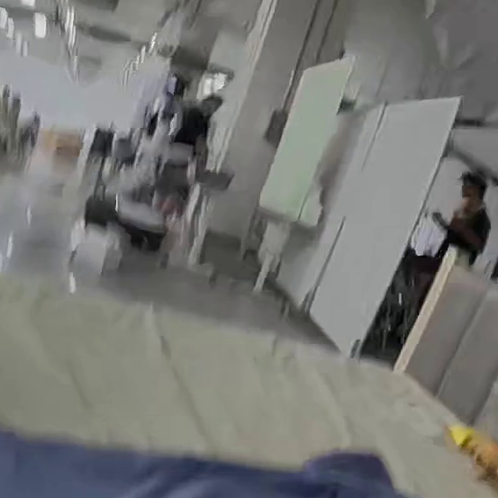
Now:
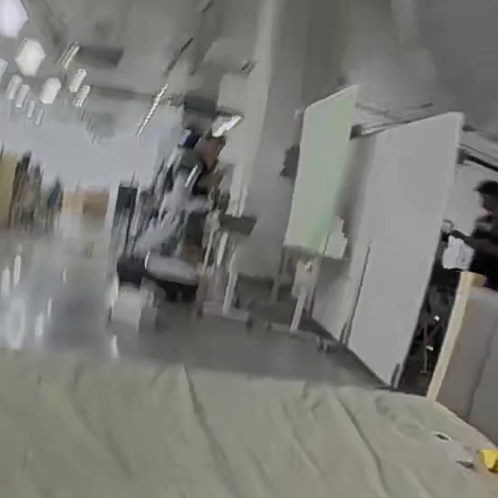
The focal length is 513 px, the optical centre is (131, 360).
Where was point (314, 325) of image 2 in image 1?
[278, 289]
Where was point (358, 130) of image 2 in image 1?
[348, 105]
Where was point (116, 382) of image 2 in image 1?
[80, 310]
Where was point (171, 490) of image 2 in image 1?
[136, 423]
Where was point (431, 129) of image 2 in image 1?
[426, 112]
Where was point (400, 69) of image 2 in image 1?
[397, 54]
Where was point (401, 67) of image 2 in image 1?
[399, 51]
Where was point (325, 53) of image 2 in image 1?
[328, 25]
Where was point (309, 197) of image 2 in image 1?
[290, 163]
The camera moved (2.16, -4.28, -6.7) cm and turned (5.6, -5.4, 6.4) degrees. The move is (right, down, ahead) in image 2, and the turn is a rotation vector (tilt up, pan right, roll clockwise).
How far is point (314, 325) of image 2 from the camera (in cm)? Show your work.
In image 1: (278, 289)
Lens distortion: too large to triangulate
Estimated depth ≈ 441.0 cm
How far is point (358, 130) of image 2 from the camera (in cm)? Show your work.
In image 1: (348, 105)
Lens distortion: too large to triangulate
Estimated depth ≈ 387.9 cm
